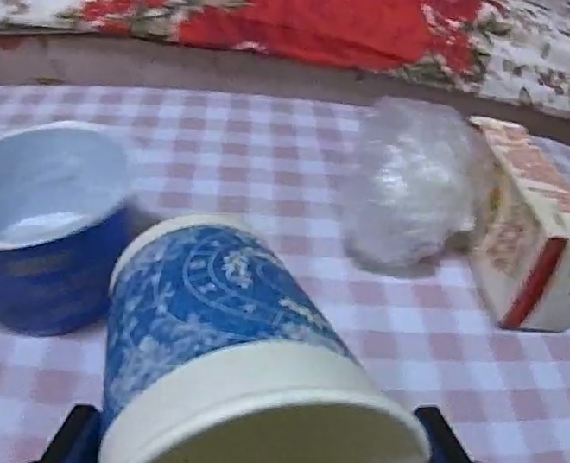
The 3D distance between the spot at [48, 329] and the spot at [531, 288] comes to 188 millimetres.
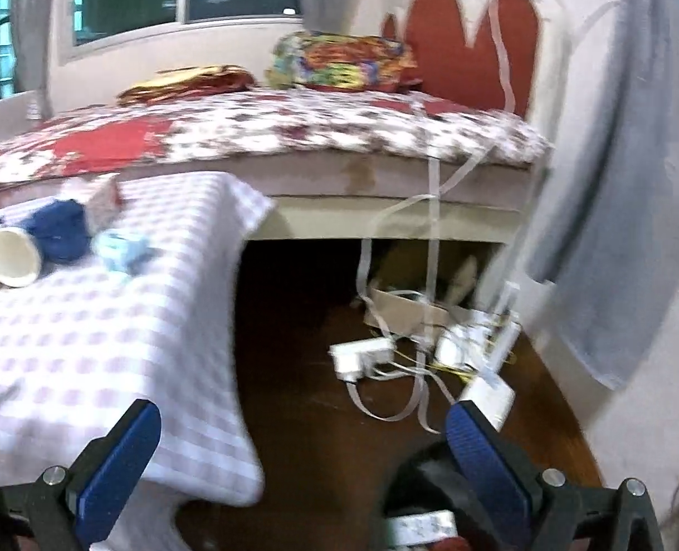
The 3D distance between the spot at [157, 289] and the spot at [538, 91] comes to 856 millimetres.
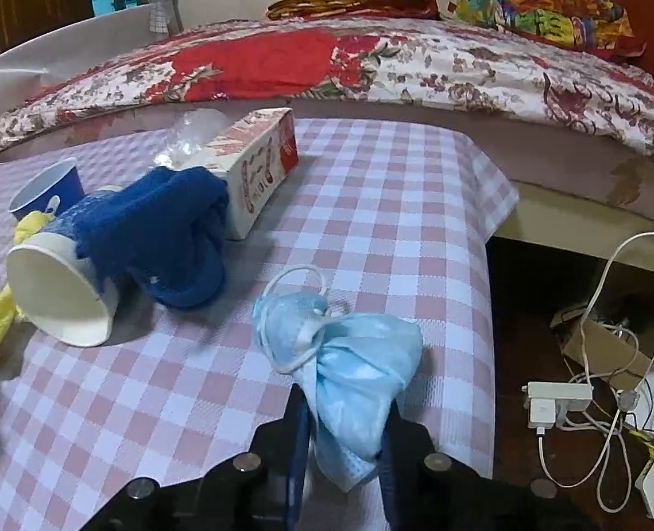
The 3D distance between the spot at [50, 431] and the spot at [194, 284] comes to 114 millimetres.
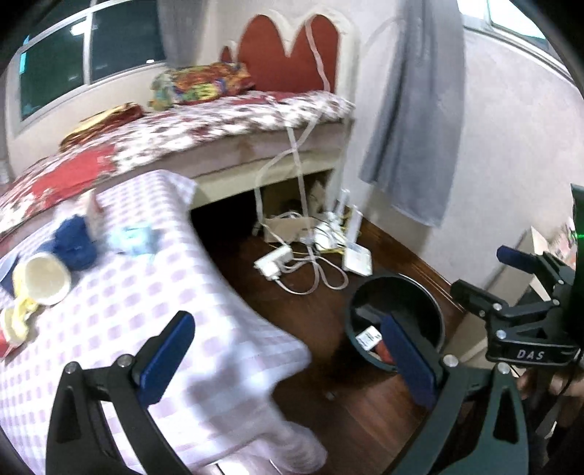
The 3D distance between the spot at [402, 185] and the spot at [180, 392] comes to 632 millimetres.
